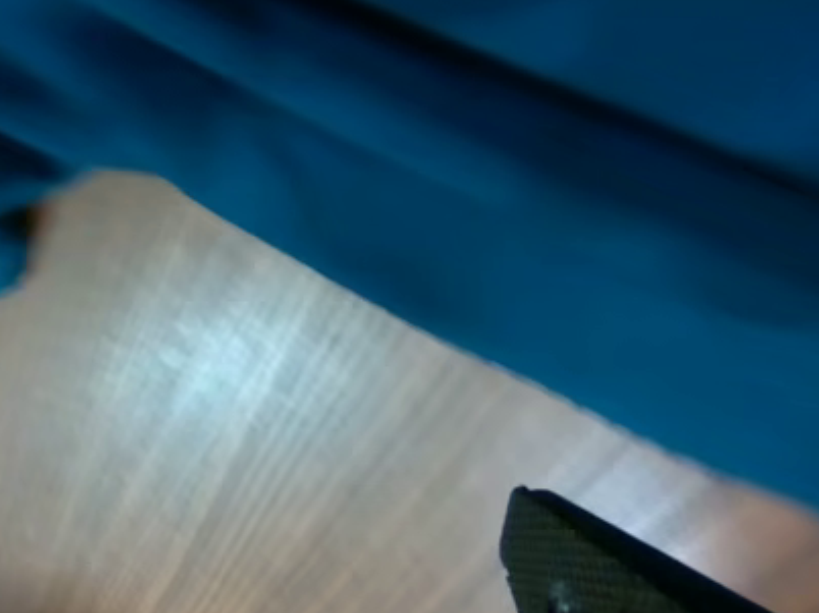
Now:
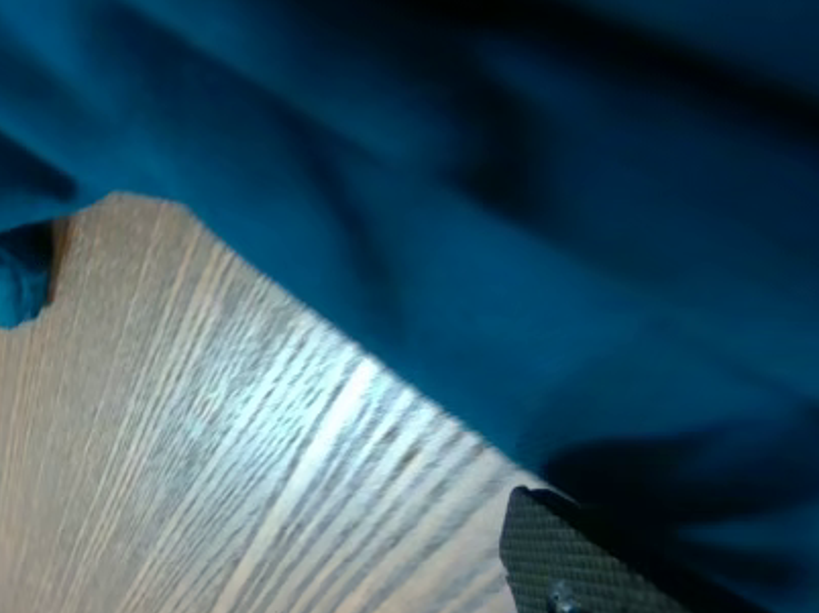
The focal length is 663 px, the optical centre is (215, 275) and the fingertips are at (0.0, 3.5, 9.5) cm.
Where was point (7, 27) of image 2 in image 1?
out of view
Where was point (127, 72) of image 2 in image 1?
[105, 76]
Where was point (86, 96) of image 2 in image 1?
[71, 94]
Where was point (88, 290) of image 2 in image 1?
[68, 258]
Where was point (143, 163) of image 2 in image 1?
[124, 147]
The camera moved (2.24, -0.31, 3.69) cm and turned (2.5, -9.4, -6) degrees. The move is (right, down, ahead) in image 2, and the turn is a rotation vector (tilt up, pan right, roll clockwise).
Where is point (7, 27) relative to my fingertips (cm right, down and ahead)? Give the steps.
In image 1: out of view, so can't triangulate
Depth ≈ 14.2 cm
Right of the camera = (x - centre x) * depth / focal length = (7 - 215) * 14.2 / 663 = -4.5 cm
Down from the camera = (y - centre y) * depth / focal length = (27 - 275) * 14.2 / 663 = -5.3 cm
Offset = (right, down, depth) - fingertips = (-4.5, -5.3, 14.2) - (0.0, 3.5, 9.5) = (-4.5, -8.8, 4.7) cm
Between the fingers? no
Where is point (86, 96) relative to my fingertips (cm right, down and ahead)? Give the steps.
In image 1: (71, 94)
Lens distortion: small
With the camera's turn undone = (71, 94) rotated by (-2.5, 9.4, 6) degrees = (200, 120)
Disparity in x = 200 - 86 = 114 px
Pixels from centre = 200 - 215 = -15 px
Depth = (focal length * move right - pixels from centre * move ahead) / disparity = (663 * 2.24 - (-15) * 3.69) / 114 = (1485.12 - (-55.35)) / 114 = 1540.47 / 114 = 13.5 cm
Right of the camera = (x - centre x) * depth / focal length = (86 - 215) * 13.5 / 663 = -2.6 cm
Down from the camera = (y - centre y) * depth / focal length = (96 - 275) * 13.5 / 663 = -3.6 cm
Offset = (right, down, depth) - fingertips = (-2.6, -3.6, 13.5) - (0.0, 3.5, 9.5) = (-2.6, -7.1, 4.0) cm
Between the fingers? no
